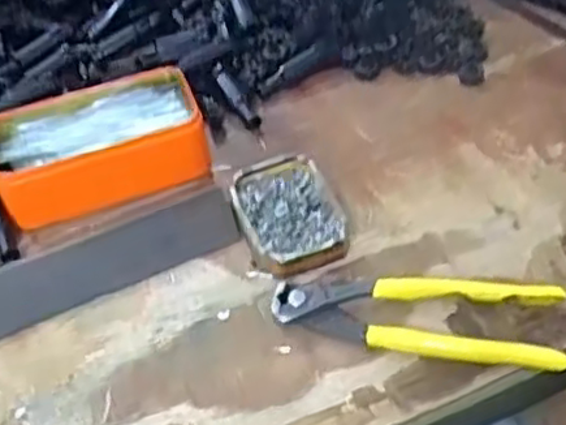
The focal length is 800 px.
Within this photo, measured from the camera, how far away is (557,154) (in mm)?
543

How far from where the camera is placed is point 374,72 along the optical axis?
24.62 inches

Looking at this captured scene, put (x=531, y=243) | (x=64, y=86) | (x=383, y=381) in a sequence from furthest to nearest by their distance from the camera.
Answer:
(x=64, y=86) > (x=531, y=243) > (x=383, y=381)

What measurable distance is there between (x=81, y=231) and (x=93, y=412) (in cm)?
14.4

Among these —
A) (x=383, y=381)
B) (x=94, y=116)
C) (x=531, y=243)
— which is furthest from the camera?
(x=94, y=116)

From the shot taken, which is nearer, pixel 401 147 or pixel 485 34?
pixel 401 147

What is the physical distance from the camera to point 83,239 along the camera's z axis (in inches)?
21.36

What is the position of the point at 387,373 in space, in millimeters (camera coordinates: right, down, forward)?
(58, 89, 443)

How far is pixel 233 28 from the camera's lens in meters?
0.660

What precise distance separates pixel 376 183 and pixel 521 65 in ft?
0.539

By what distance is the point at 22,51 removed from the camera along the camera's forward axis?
644 mm

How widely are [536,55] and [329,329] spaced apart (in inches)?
11.63

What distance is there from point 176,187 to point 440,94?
20.9 centimetres

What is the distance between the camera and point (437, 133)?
1.867 feet

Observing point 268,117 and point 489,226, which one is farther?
point 268,117

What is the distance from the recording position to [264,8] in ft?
2.186

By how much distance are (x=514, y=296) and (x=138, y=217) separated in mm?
257

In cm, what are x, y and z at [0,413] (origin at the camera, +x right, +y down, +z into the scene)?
(-15.8, 11.3, 45.0)

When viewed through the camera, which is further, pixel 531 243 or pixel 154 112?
pixel 154 112

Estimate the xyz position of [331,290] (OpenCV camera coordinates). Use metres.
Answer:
(0.029, 0.046, 0.477)

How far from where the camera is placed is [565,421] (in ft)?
2.566

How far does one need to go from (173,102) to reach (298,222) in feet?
0.437

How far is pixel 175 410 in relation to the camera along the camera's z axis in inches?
17.46
